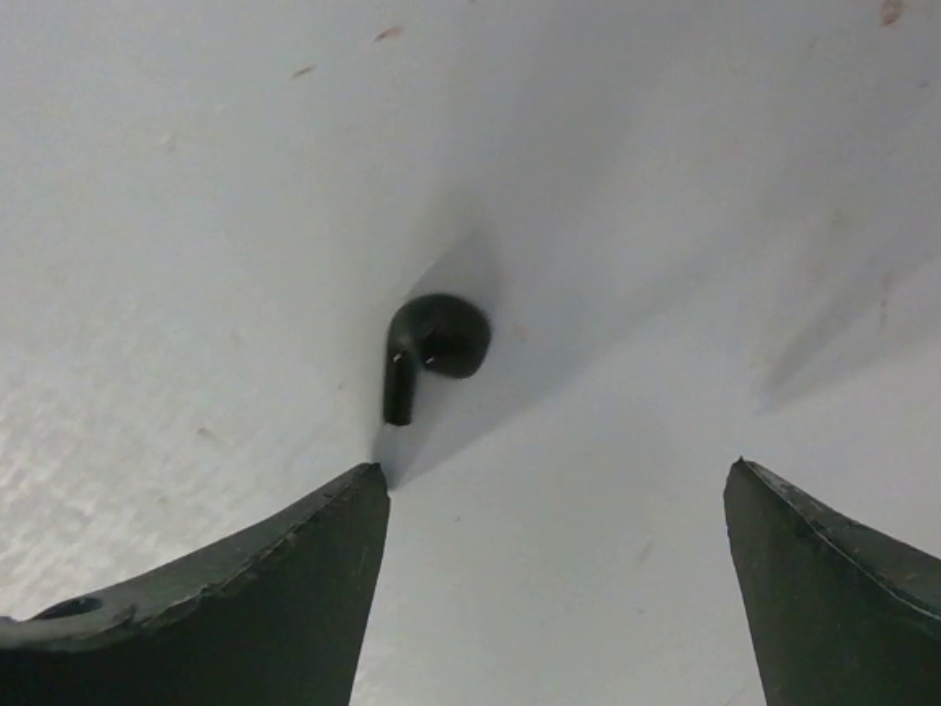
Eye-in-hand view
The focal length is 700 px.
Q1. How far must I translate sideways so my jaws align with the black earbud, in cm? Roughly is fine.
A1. Left 2 cm

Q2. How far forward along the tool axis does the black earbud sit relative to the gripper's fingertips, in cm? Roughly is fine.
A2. Around 1 cm

